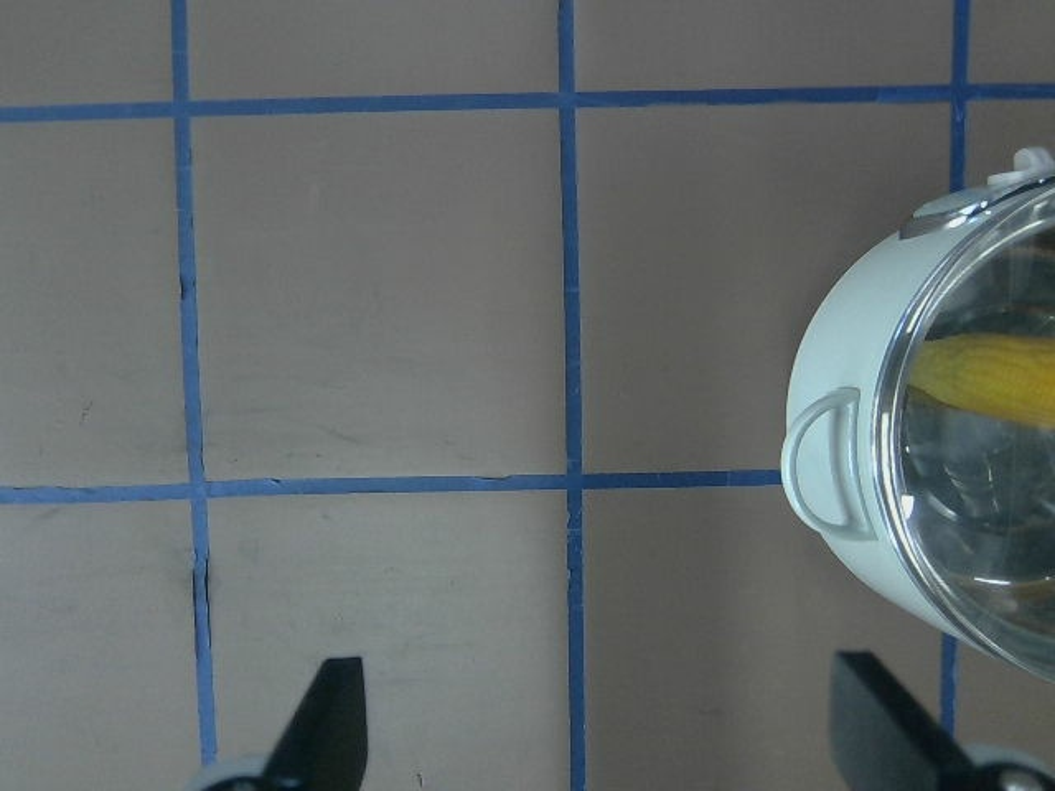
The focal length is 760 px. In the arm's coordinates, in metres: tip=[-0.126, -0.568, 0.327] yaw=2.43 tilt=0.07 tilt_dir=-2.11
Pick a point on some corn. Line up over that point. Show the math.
Corn: at (998, 378)
Going straight down, the gripper lands at: (557, 468)
Gap right in the image ≈ 0.223 m
Gap up in the image ≈ 0.055 m
Image right, in the arm's axes = (cos(yaw), sin(yaw)) = (cos(2.43), sin(2.43)) = (-0.757, 0.653)
Image up, in the arm's axes = (-sin(yaw), cos(yaw)) = (-0.653, -0.757)
Move = gap right * image right + gap up * image up = 0.223 * (-0.757, 0.653) + 0.055 * (-0.653, -0.757) = (-0.205, 0.104) m
Goal = tip + move = (-0.126, -0.568) + (-0.205, 0.104) = (-0.331, -0.464) m
Distance to move = sqrt((-0.205)^2 + 0.104^2) = 0.230 m
Lined up before moving (within 0.02 m)? 0.230 >= 0.02, so no
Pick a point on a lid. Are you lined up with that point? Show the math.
Lid: at (965, 407)
Going straight down, the gripper lands at: (557, 468)
Gap right in the image ≈ 0.216 m
Gap up in the image ≈ 0.039 m
Image right, in the arm's axes = (cos(yaw), sin(yaw)) = (cos(2.43), sin(2.43)) = (-0.757, 0.653)
Image up, in the arm's axes = (-sin(yaw), cos(yaw)) = (-0.653, -0.757)
Move = gap right * image right + gap up * image up = 0.216 * (-0.757, 0.653) + 0.039 * (-0.653, -0.757) = (-0.189, 0.112) m
Goal = tip + move = (-0.126, -0.568) + (-0.189, 0.112) = (-0.315, -0.456) m
Distance to move = sqrt((-0.189)^2 + 0.112^2) = 0.220 m
Lined up (within 0.02 m)? 0.220 >= 0.02, so no
